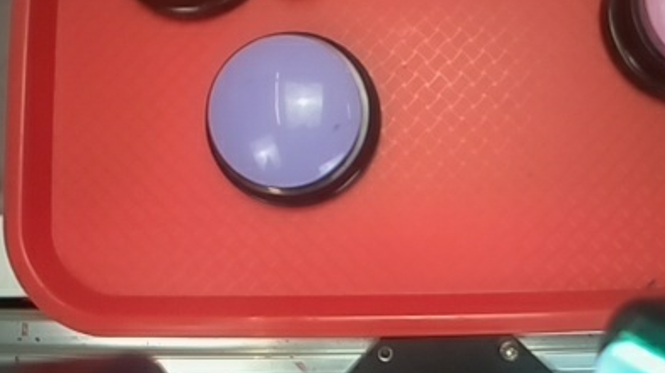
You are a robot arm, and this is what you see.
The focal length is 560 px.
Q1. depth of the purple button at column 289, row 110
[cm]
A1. It's roughly 25.1 cm from the lens.

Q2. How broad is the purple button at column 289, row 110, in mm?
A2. 80 mm wide.

